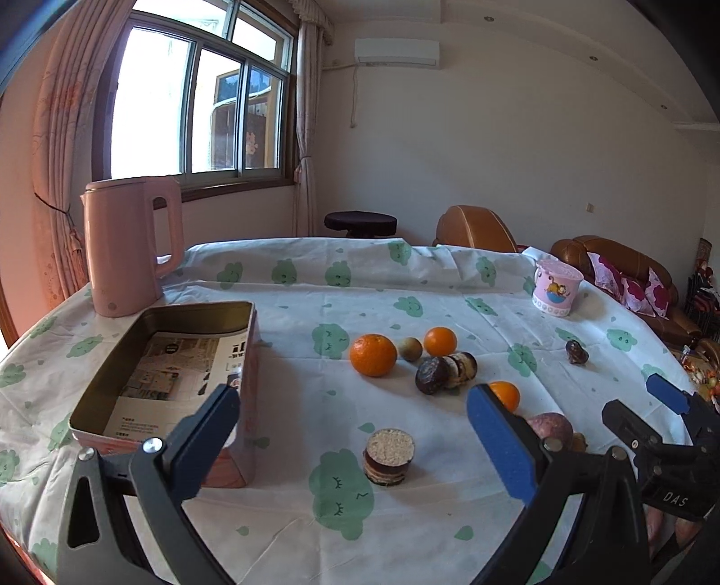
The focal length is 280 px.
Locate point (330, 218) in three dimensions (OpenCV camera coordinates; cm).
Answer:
(-17.7, -70.8, 211.0)

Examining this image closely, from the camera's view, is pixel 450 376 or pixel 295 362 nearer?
pixel 450 376

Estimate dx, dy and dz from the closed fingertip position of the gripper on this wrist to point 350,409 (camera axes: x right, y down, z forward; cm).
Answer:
(-0.1, 5.4, 9.9)

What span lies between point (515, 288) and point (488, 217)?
1.118 metres

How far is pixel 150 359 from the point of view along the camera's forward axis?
0.839 feet

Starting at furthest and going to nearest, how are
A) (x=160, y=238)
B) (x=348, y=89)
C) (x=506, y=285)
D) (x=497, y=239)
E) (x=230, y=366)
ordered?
(x=348, y=89), (x=497, y=239), (x=160, y=238), (x=506, y=285), (x=230, y=366)

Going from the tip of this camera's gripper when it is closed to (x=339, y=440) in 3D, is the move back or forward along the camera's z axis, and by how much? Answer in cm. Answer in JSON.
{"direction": "forward", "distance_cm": 6.9}

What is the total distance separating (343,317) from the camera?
1.233ft

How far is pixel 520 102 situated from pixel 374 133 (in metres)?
1.530

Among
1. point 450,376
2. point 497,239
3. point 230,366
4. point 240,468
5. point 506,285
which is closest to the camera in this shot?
point 240,468

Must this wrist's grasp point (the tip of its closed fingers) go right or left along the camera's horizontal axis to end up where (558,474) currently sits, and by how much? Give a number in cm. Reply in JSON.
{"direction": "right", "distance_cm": 5.6}

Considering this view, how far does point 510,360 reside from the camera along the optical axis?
0.295 m

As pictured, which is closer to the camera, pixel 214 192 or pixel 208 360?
pixel 208 360

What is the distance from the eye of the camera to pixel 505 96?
172.1 centimetres

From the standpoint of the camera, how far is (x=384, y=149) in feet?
7.396

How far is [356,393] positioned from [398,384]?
0.144 feet

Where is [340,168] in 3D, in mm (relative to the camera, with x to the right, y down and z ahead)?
(-109, -1340, 2398)

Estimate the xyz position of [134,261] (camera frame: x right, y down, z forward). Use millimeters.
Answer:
(-342, -73, 328)

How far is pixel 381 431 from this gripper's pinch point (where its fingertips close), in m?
0.074

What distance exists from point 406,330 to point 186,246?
4.495 feet

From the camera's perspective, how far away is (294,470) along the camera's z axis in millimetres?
171

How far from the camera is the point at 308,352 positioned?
301mm

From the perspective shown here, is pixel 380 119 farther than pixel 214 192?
Yes

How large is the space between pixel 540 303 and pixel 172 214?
2.192ft

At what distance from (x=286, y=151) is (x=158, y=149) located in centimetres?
130.9

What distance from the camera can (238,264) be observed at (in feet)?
1.498

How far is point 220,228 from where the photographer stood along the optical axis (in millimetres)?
1502
